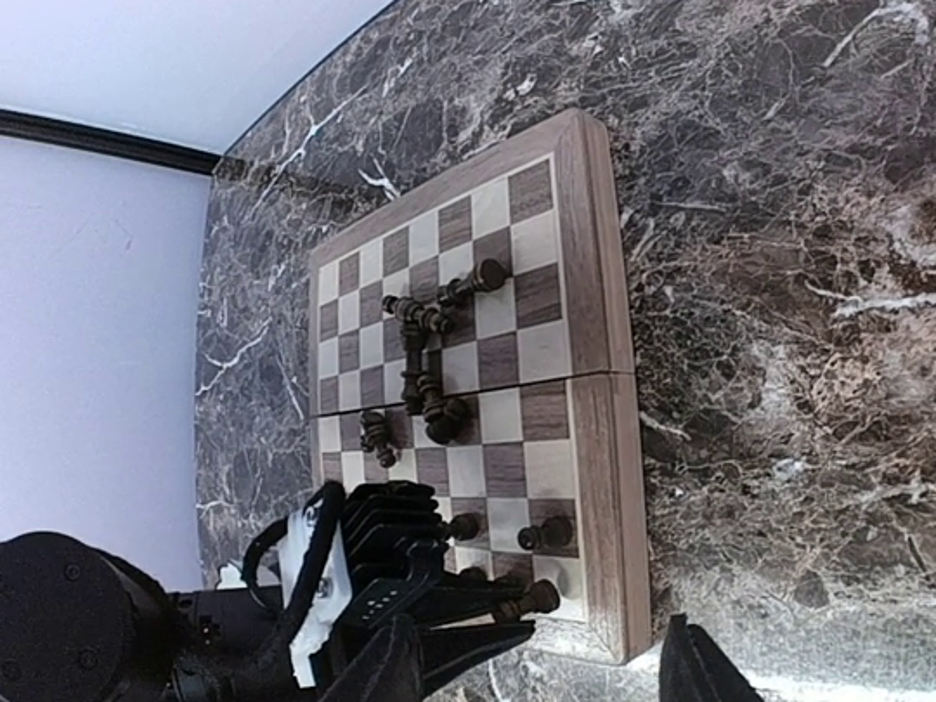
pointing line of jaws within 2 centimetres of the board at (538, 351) Nope
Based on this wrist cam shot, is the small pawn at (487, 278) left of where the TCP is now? Yep
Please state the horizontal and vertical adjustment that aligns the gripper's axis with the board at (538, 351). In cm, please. Left: 0.1 centimetres, down: 4.2 centimetres
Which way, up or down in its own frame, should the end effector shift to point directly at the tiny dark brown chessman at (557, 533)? Down
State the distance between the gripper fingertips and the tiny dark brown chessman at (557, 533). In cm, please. 18.6 centimetres
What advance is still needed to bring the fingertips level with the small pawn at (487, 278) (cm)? 24.1 centimetres
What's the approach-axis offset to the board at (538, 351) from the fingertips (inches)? 8.3 inches
